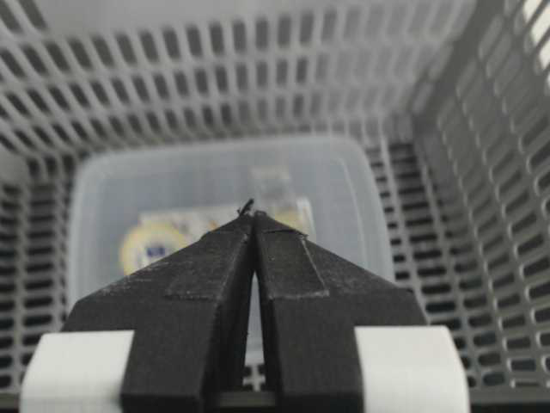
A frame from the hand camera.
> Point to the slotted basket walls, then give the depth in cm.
(216,86), 43.0 centimeters
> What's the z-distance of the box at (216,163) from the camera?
~39.9 centimeters
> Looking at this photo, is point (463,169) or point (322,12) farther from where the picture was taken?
point (463,169)
